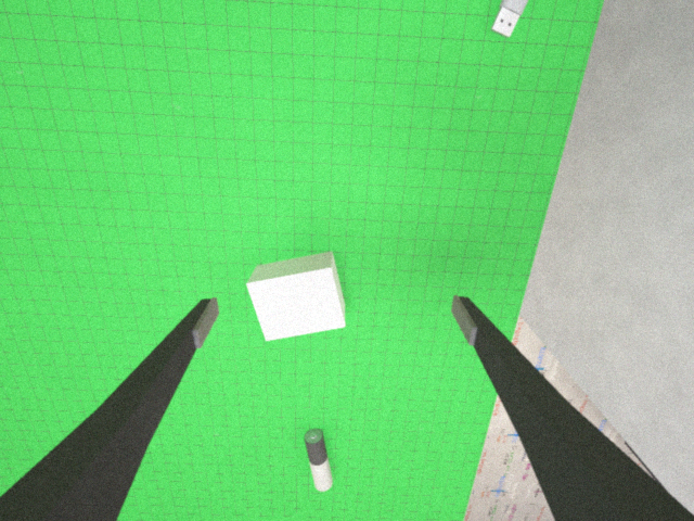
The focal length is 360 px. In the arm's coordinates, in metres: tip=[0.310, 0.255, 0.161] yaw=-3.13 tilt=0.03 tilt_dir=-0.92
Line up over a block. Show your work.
Block: pixel (297, 295)
Going straight down, the gripper lands at: (339, 218)
Gap right in the image: about -0.029 m
Gap up in the image: about -0.048 m
Image right, in the arm's axes = (cos(yaw), sin(yaw)) = (cos(-3.13), sin(-3.13)) = (-1.000, -0.012)
Image up, in the arm's axes = (-sin(yaw), cos(yaw)) = (0.012, -1.000)
Move = gap right * image right + gap up * image up = -0.029 * (-1.000, -0.012) + (-0.048) * (0.012, -1.000) = (0.028, 0.048) m
New position = tip + move = (0.310, 0.255) + (0.028, 0.048) = (0.338, 0.303) m
Length of the move = sqrt(0.028^2 + 0.048^2) = 0.056 m
Lined up before moving (within 0.02 m)? 0.056 >= 0.02, so no
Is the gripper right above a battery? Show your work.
Battery: pixel (318, 459)
Going straight down, the gripper lands at: (339, 218)
Gap right in the image: about -0.019 m
Gap up in the image: about -0.230 m
Image right, in the arm's axes = (cos(yaw), sin(yaw)) = (cos(-3.13), sin(-3.13)) = (-1.000, -0.012)
Image up, in the arm's axes = (-sin(yaw), cos(yaw)) = (0.012, -1.000)
Move = gap right * image right + gap up * image up = -0.019 * (-1.000, -0.012) + (-0.230) * (0.012, -1.000) = (0.016, 0.230) m
New position = tip + move = (0.310, 0.255) + (0.016, 0.230) = (0.326, 0.485) m
Length of the move = sqrt(0.016^2 + 0.230^2) = 0.231 m
Lined up (within 0.02 m)? 0.231 >= 0.02, so no
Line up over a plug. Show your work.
Plug: pixel (508, 16)
Going straight down, the gripper lands at: (339, 218)
Gap right in the image: about 0.099 m
Gap up in the image: about 0.127 m
Image right, in the arm's axes = (cos(yaw), sin(yaw)) = (cos(-3.13), sin(-3.13)) = (-1.000, -0.012)
Image up, in the arm's axes = (-sin(yaw), cos(yaw)) = (0.012, -1.000)
Move = gap right * image right + gap up * image up = 0.099 * (-1.000, -0.012) + 0.127 * (0.012, -1.000) = (-0.097, -0.128) m
New position = tip + move = (0.310, 0.255) + (-0.097, -0.128) = (0.213, 0.127) m
Length of the move = sqrt((-0.097)^2 + (-0.128)^2) = 0.161 m
Lined up before moving (within 0.02 m)? 0.161 >= 0.02, so no
